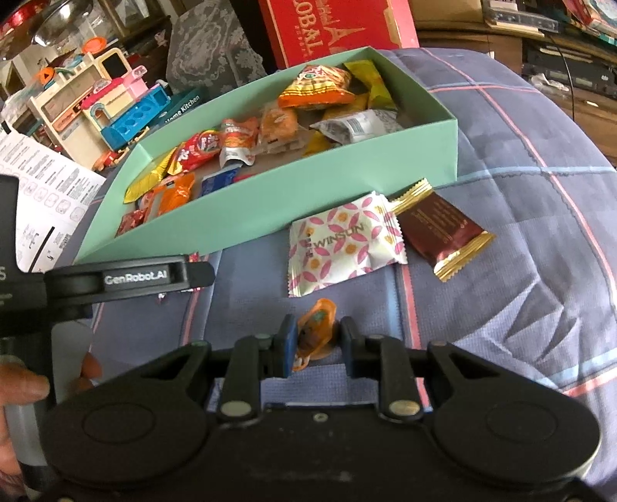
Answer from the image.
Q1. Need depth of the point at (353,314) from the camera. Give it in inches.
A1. The camera is 6.8in from the point at (353,314).

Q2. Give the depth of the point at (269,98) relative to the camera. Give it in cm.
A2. Depth: 35.0cm.

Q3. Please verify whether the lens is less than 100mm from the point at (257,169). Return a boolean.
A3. false

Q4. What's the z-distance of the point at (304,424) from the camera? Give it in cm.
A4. The depth is 5.2cm.

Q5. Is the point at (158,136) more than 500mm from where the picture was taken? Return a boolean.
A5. false

